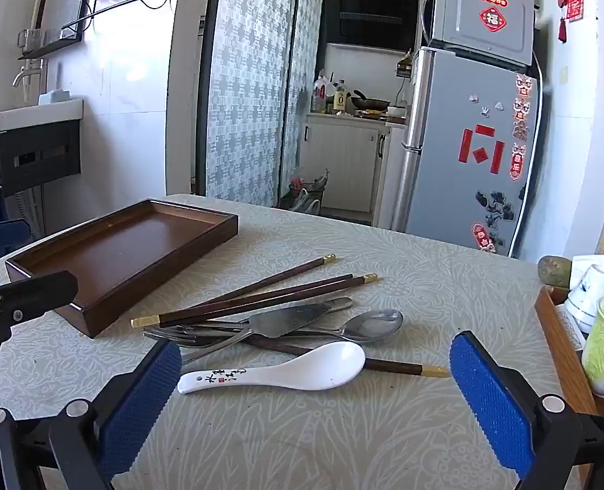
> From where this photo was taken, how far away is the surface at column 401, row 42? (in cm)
217.7 centimeters or so.
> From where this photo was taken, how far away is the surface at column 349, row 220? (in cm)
234.7 centimeters or so.
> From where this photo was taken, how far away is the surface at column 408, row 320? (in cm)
30.8 centimeters or so.
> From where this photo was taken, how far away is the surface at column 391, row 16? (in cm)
203.5 centimeters or so.
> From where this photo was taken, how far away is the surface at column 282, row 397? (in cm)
21.2 centimeters or so.
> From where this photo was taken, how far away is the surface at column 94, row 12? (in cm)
69.1 centimeters or so.
